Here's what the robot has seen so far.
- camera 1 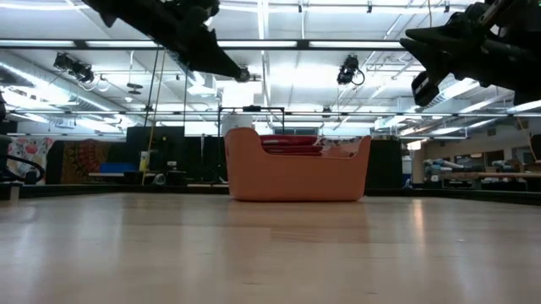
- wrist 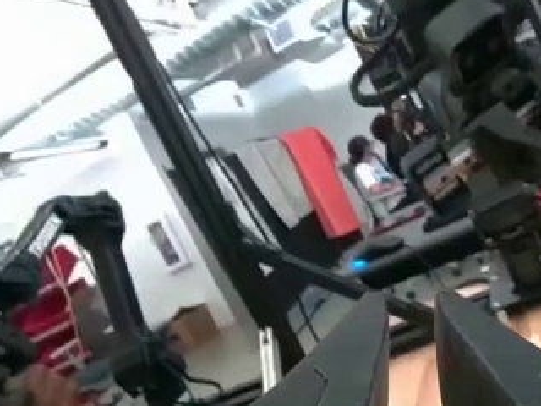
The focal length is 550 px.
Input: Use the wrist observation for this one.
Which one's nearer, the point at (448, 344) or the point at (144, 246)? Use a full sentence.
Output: Between the point at (448, 344) and the point at (144, 246), the lens is nearest to the point at (448, 344).
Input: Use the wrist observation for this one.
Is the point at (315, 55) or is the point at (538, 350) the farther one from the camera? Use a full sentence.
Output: Between the point at (315, 55) and the point at (538, 350), the object deeper in the scene is the point at (315, 55).
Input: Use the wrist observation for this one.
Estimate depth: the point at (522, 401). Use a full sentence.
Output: The depth of the point at (522, 401) is 6.0 cm.
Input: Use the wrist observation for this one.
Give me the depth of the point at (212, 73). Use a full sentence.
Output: The camera depth at the point at (212, 73) is 506.0 cm.
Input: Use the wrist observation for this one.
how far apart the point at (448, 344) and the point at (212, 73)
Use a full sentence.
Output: The straight-line distance between the point at (448, 344) and the point at (212, 73) is 513.2 cm.
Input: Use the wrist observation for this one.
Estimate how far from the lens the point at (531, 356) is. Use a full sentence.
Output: The camera depth at the point at (531, 356) is 7.1 cm.
